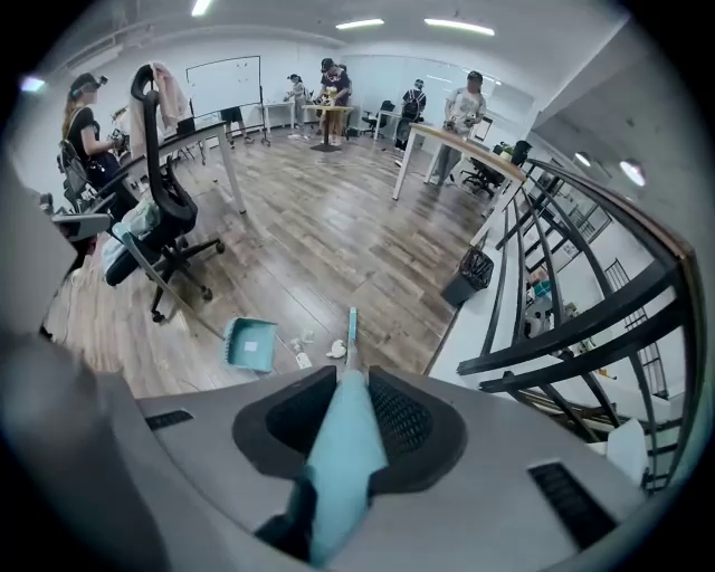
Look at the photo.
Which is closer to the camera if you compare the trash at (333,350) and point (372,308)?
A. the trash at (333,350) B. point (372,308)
A
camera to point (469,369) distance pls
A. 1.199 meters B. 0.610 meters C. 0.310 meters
B
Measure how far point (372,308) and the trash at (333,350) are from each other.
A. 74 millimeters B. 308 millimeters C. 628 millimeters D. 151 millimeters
B
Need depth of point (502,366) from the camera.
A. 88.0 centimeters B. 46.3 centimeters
B
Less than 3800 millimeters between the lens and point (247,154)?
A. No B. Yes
B
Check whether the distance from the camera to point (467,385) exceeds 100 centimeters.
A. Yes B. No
B
